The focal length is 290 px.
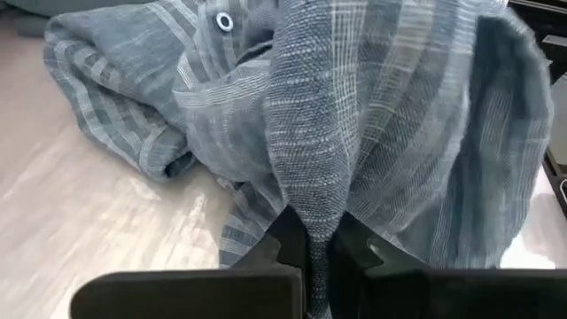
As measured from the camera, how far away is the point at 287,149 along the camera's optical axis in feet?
0.266

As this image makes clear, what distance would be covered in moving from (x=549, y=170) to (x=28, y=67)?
52.7 cm

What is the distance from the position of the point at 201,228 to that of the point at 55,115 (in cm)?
17.7

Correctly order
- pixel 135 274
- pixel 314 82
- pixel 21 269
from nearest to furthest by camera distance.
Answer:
pixel 135 274 → pixel 314 82 → pixel 21 269

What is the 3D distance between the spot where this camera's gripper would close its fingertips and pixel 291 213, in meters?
0.021

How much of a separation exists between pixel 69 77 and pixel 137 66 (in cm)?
6.8

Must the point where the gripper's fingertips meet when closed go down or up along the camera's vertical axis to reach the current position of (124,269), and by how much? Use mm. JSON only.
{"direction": "down", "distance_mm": 51}

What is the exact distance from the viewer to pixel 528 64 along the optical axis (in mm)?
102

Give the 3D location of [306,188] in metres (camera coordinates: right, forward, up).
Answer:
(0.006, 0.082, -0.007)

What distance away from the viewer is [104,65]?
22.1cm

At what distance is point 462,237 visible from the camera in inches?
5.21

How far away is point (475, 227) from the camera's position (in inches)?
5.06

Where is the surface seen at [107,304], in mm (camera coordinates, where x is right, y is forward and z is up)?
(-23, 36, -18)

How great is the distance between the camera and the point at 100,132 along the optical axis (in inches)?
8.98

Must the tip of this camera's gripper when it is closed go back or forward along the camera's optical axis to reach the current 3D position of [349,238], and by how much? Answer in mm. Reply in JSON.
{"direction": "back", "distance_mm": 37}

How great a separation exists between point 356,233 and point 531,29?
0.665 meters

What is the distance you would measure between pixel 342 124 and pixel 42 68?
1.133ft

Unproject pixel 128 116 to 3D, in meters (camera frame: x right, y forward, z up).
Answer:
(-0.132, 0.239, 0.039)

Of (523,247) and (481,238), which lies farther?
(523,247)

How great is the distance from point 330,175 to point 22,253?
218mm

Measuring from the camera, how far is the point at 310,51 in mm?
74

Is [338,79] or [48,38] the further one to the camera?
[48,38]

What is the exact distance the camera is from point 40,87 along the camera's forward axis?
0.895 ft

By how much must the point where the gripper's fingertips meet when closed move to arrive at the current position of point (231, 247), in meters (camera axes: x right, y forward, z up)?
(-0.048, 0.088, -0.040)

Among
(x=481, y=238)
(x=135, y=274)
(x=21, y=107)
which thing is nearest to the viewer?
(x=135, y=274)

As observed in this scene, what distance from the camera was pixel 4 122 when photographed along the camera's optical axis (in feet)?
0.799
